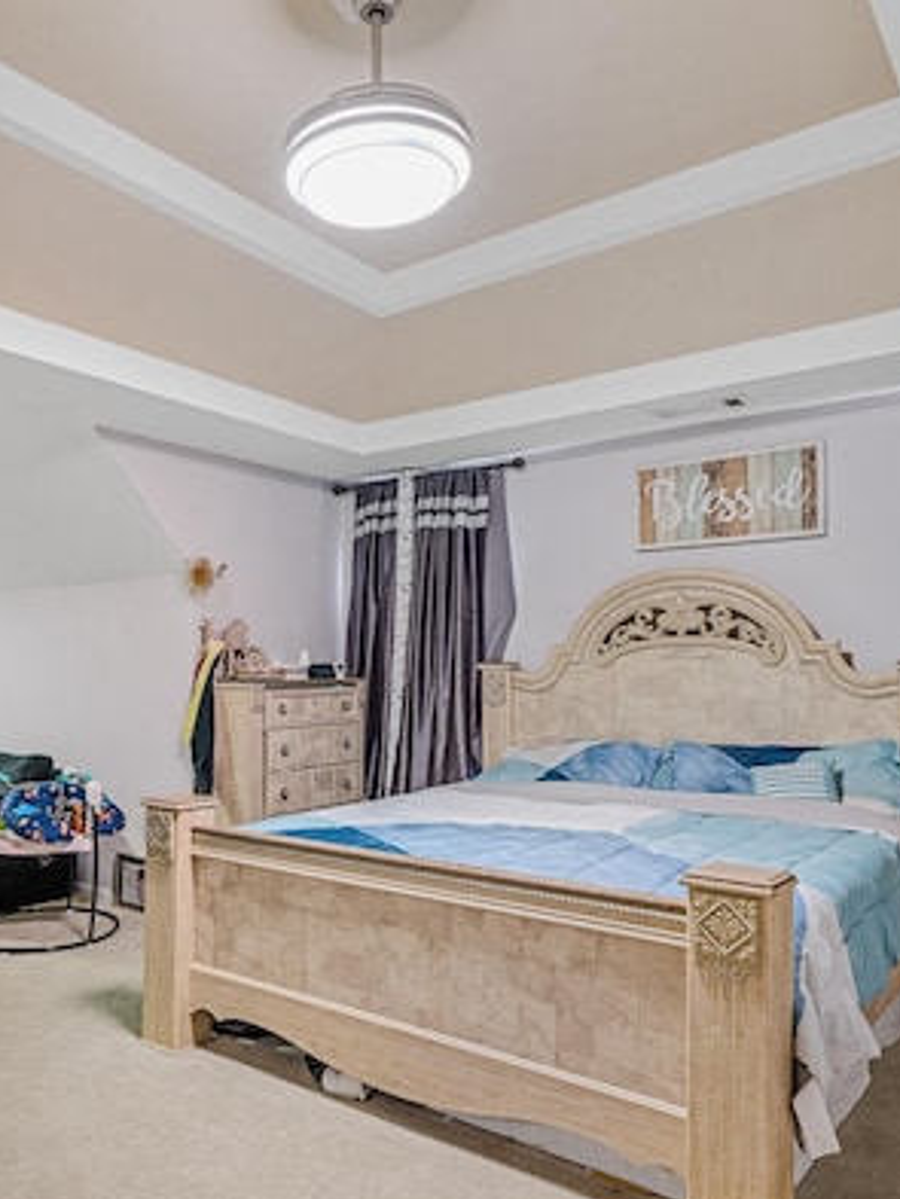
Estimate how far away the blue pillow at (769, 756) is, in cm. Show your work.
Opposite edges: (712, 745), (814, 745)
Physical size ≈ 41.8 cm
Apparent size = 814 - 712 = 102 px
Focal length ≈ 950 px
Depth = focal length * physical size / apparent size = 950 * 41.8 / 102 = 389.3 cm
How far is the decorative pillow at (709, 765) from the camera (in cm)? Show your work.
Opposite edges: (655, 770), (752, 777)
Physical size ≈ 39.1 cm
Apparent size = sqrt((752 - 655)^2 + (777 - 770)^2) = 97 px
Depth = focal length * physical size / apparent size = 950 * 39.1 / 97 = 382.9 cm
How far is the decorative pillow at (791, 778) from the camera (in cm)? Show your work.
Opposite edges: (751, 773), (839, 780)
Physical size ≈ 33.2 cm
Apparent size = sqrt((839 - 751)^2 + (780 - 773)^2) = 88 px
Depth = focal length * physical size / apparent size = 950 * 33.2 / 88 = 358.4 cm
